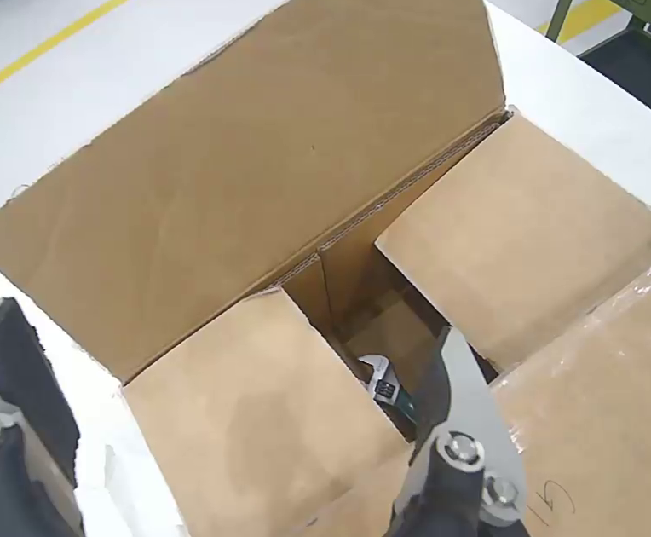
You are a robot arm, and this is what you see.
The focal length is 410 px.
In the actual world, point (284,374) is how far from the adjustable wrench @ (386,389) (cm)? Number only. Answer: 14.6
How much extra distance from the camera does the adjustable wrench @ (386,389) have compared with point (352,255) (cm)? Number only. Answer: 5.4
Given point (69,146) and point (284,374), return the one closer to the camera. Answer: point (284,374)
Determine the distance from point (69,146) to point (463,502). (Unit: cm) Number only. Answer: 174.6
Which is closer to the camera if you compare point (463,502) and point (349,121)? Answer: point (463,502)
I want to know how far point (306,273) is from the camera. (Unit: cm) Number only. Answer: 27.3
